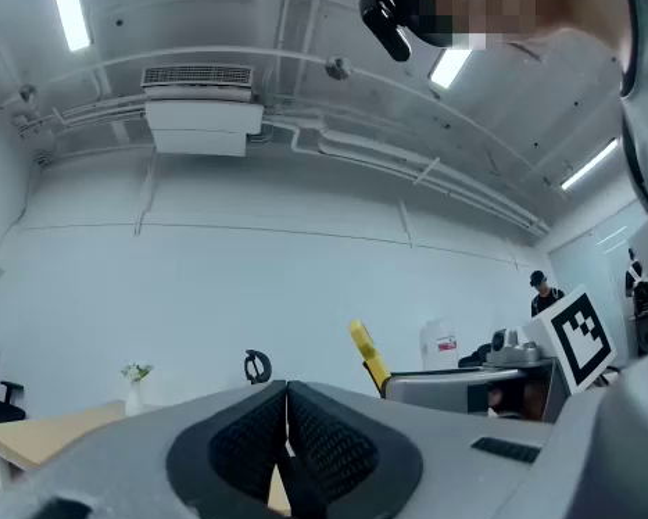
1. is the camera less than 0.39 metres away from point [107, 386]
No
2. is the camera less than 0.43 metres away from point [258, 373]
No
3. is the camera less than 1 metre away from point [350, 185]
No
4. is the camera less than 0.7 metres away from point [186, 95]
No
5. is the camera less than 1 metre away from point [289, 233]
No
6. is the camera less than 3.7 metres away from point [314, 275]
Yes
